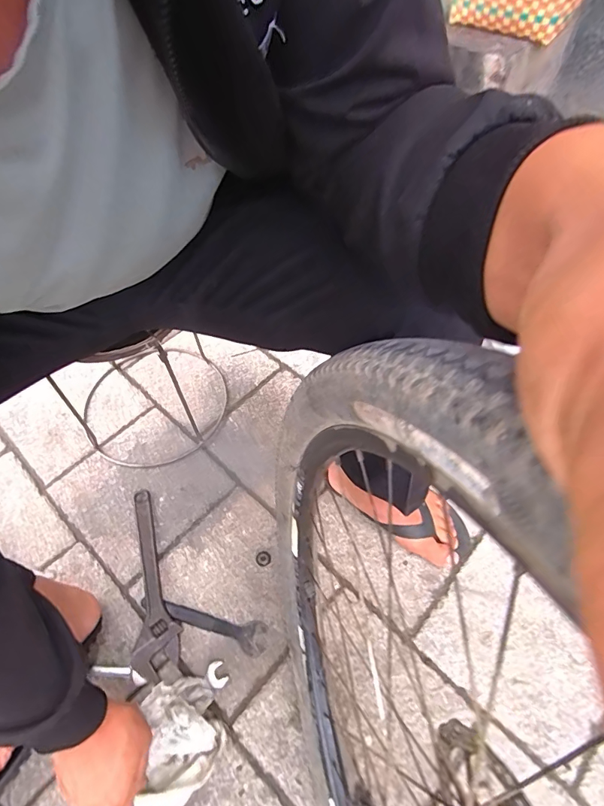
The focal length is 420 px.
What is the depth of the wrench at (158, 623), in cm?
67.7
